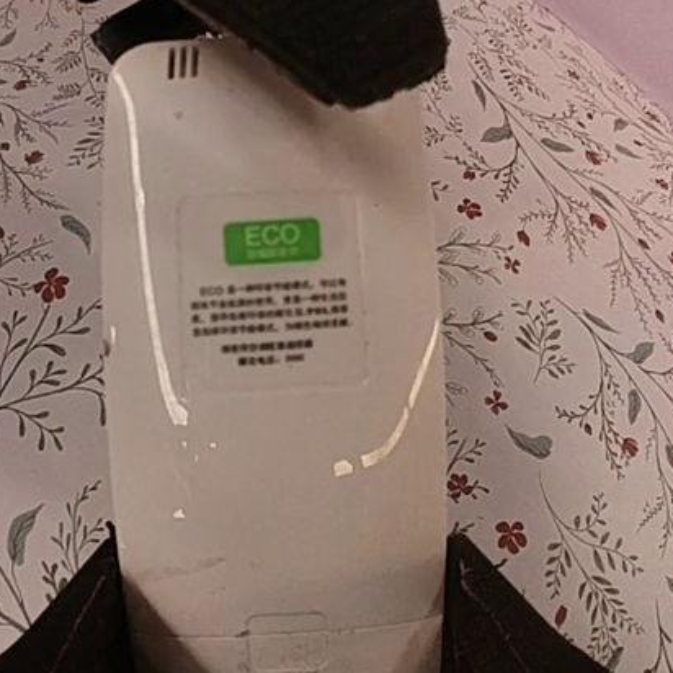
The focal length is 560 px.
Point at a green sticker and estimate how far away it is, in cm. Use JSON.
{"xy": [265, 240], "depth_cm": 8.6}
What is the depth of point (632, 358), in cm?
28.7
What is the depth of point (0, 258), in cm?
27.3
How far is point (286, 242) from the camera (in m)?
0.086
